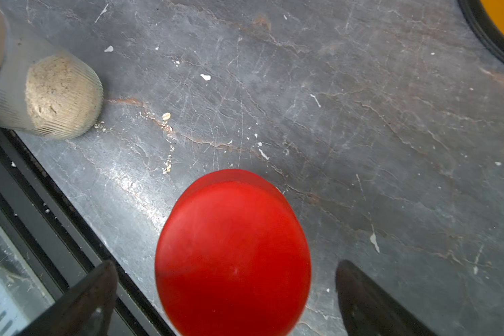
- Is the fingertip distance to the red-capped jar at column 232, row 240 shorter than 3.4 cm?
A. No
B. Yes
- B
